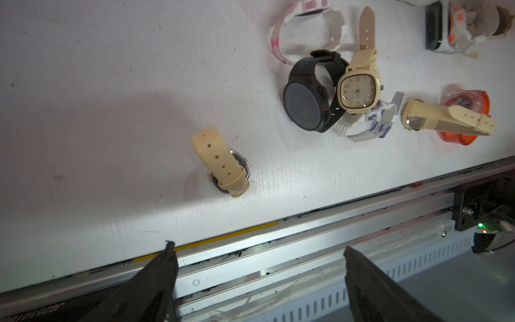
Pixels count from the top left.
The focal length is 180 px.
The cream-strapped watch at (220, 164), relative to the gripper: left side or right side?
left
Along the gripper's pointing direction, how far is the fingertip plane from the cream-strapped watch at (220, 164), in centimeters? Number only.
2.3
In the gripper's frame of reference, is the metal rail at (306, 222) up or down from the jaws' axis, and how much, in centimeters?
6.6 down
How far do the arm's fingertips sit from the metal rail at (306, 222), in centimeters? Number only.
12.5
